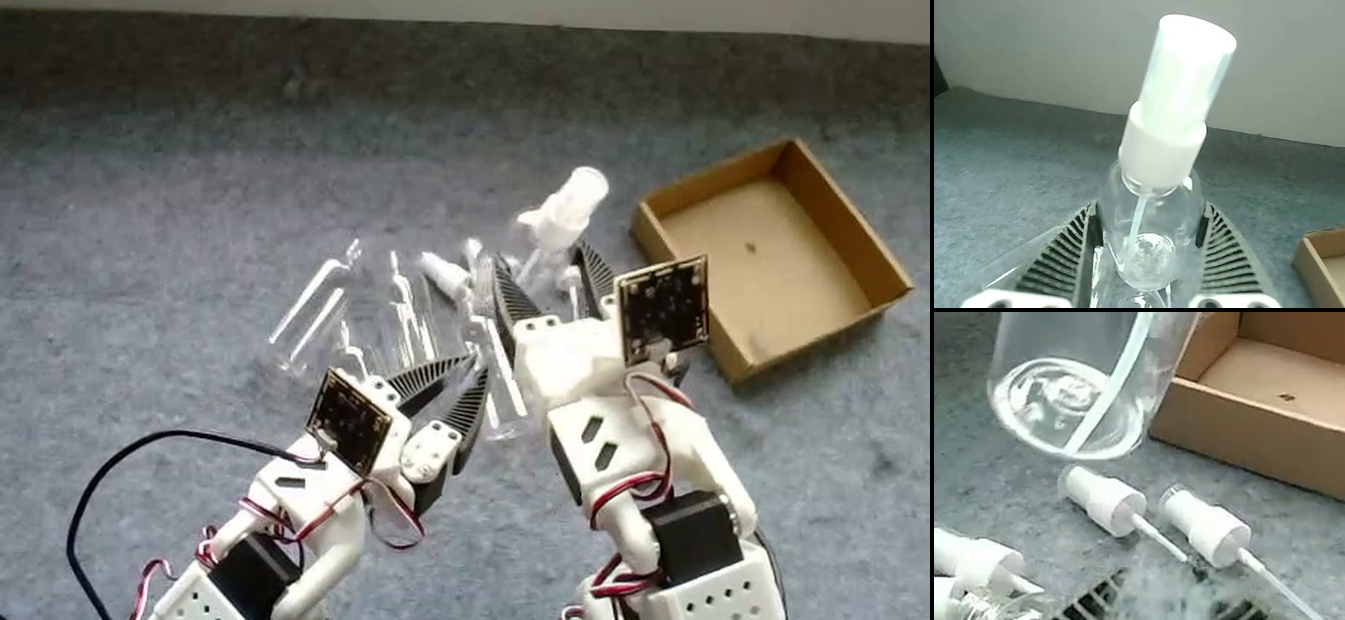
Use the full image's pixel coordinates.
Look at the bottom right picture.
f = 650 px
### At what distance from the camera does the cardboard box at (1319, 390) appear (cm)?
40

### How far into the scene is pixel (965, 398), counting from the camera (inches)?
15

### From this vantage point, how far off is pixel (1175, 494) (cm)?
30

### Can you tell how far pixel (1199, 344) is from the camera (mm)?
392

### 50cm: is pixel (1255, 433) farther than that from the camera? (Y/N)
N.

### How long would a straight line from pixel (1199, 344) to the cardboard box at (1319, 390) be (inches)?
3

